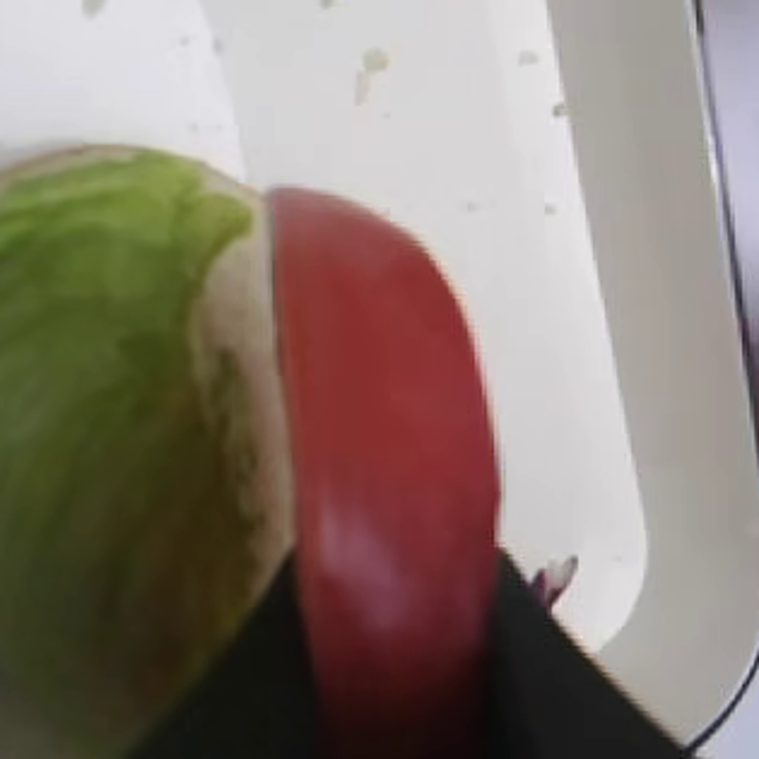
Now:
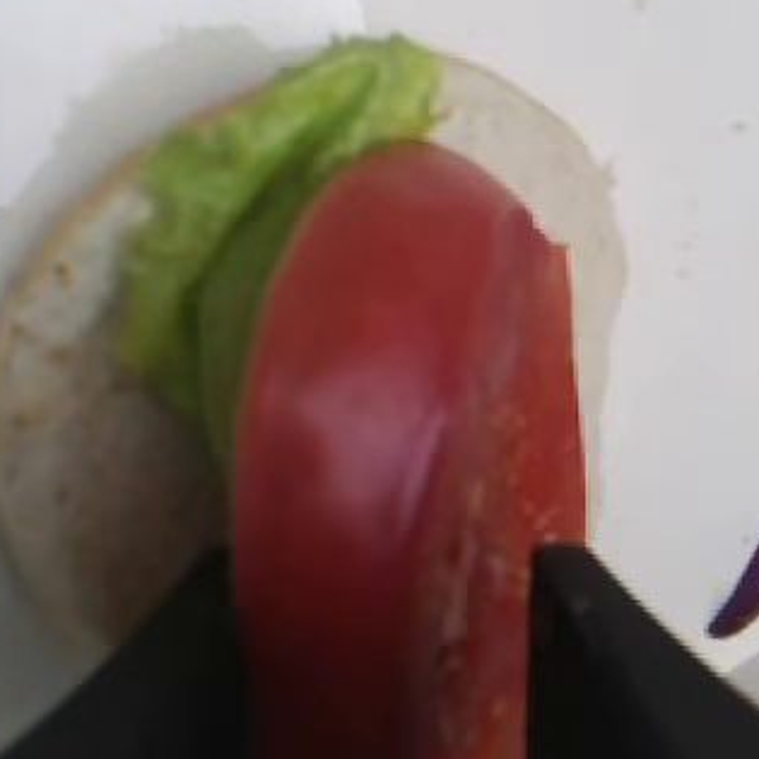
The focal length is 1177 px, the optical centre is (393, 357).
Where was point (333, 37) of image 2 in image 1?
[51, 137]
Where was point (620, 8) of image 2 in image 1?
[340, 102]
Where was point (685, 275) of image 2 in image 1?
hidden
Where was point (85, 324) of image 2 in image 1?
out of view
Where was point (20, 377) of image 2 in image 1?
out of view
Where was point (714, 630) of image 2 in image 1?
hidden
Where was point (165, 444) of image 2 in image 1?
out of view
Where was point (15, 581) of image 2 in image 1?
out of view
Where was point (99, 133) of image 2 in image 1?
out of view
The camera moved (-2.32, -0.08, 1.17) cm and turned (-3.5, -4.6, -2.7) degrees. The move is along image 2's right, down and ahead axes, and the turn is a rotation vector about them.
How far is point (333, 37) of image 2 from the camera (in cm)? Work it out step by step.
Same point in image 1: (51, 137)
Lens distortion: small
With the camera's turn undone = (51, 137) rotated by (3.5, 4.6, 2.7) degrees = (160, 53)
Parallax in x = 160 − 333 = -173 px
Pixels from centre = 160 − 393 = -233 px
Depth = (focal length × move right − pixels from centre × move ahead) / parallax = (1177 × (-2.32) − (-233) × 1.17) / (-173) = (-2730.64 − (-272.61)) / (-173) = -2458.03 / (-173) = 14.2 cm
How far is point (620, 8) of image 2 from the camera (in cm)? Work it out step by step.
Same point in image 1: (340, 102)
Lens distortion: small
With the camera's turn undone = (340, 102) rotated by (3.5, 4.6, 2.7) degrees = (448, 26)
Parallax in x = 448 − 620 = -172 px
Pixels from centre = 448 − 393 = 55 px
Depth = (focal length × move right − pixels from centre × move ahead) / parallax = (1177 × (-2.32) − 55 × 1.17) / (-172) = (-2730.64 − 64.35) / (-172) = -2794.99 / (-172) = 16.2 cm
